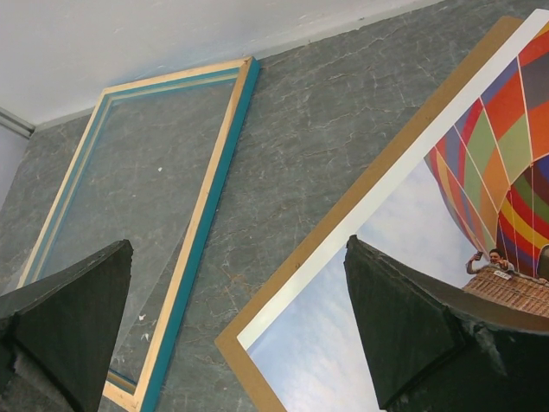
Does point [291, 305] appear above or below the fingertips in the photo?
below
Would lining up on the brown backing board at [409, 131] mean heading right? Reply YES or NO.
YES
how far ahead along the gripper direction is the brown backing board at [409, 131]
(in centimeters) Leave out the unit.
18.8
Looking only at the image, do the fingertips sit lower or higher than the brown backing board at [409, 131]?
lower
